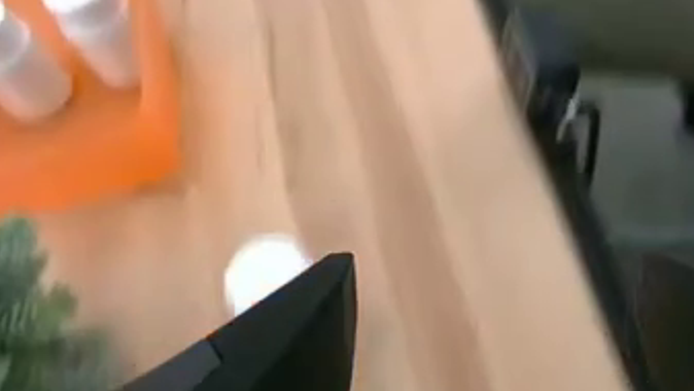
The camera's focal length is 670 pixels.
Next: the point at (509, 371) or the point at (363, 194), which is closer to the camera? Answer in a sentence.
The point at (509, 371) is the nearer one.

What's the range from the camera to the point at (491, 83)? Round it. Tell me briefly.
Estimated at 41 cm.

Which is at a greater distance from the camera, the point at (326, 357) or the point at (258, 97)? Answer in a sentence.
The point at (258, 97) is deeper.

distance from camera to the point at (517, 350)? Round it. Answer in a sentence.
It's about 34 cm away.

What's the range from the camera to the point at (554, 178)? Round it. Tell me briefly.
38 cm.

